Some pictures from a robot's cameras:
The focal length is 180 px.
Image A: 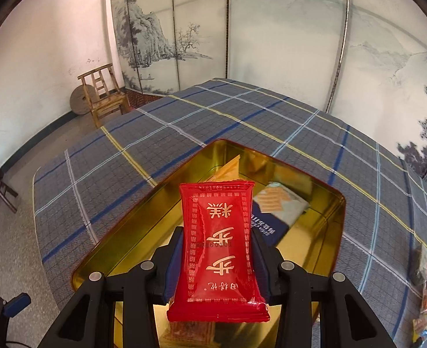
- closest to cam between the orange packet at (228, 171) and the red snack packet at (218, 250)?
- the red snack packet
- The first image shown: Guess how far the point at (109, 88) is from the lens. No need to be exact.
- 65 inches
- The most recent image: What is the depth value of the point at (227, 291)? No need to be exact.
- 3 inches
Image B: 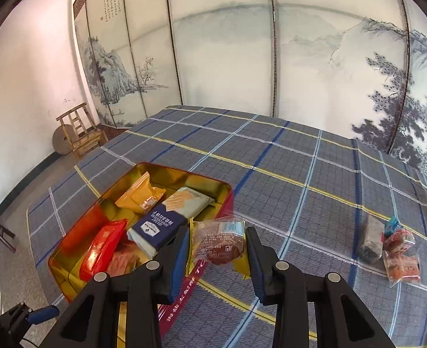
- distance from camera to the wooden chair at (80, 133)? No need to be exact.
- 66 inches
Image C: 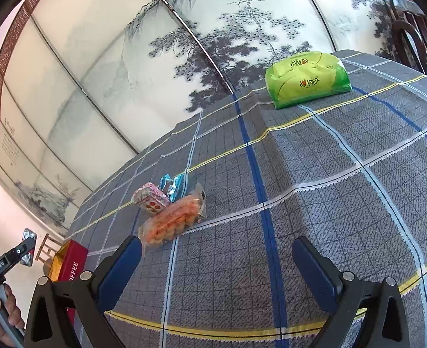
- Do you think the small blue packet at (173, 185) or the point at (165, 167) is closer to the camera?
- the small blue packet at (173, 185)
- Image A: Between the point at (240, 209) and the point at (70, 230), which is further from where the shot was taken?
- the point at (70, 230)
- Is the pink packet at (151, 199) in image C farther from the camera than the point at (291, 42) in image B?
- nope
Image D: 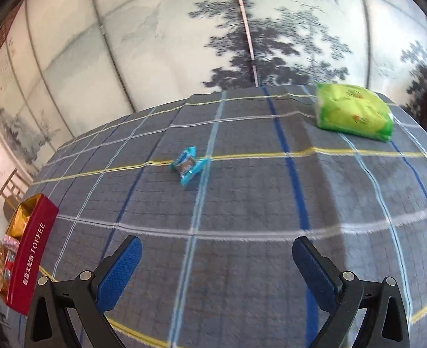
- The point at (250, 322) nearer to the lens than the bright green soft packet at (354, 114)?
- yep
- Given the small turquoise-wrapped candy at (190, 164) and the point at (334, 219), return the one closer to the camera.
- the point at (334, 219)
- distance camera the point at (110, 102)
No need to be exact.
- 26 inches
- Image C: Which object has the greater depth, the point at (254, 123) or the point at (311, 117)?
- the point at (254, 123)
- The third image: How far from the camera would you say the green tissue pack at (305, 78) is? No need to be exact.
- 8 inches
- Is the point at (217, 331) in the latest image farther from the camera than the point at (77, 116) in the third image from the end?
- nope
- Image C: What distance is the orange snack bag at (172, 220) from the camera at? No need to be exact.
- 7 inches
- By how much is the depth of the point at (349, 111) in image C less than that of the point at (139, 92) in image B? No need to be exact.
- 40 inches
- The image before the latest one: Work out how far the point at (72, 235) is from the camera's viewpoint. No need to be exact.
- 20 inches
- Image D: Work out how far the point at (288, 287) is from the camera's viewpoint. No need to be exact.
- 4 inches
